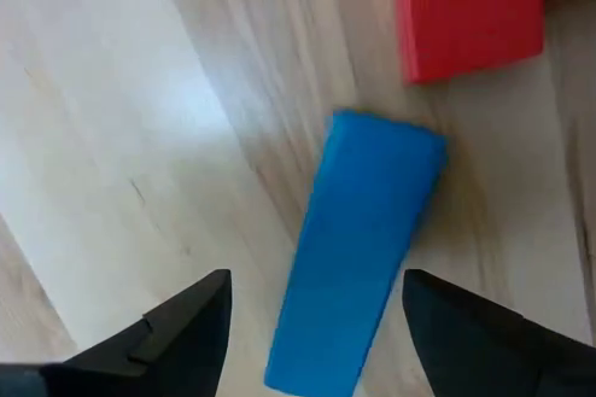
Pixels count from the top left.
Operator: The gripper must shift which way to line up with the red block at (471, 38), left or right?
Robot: Right
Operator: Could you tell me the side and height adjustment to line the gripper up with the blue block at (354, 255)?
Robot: 11 millimeters right and 8 millimeters up
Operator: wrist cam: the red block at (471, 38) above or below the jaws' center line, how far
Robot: 64 millimeters up
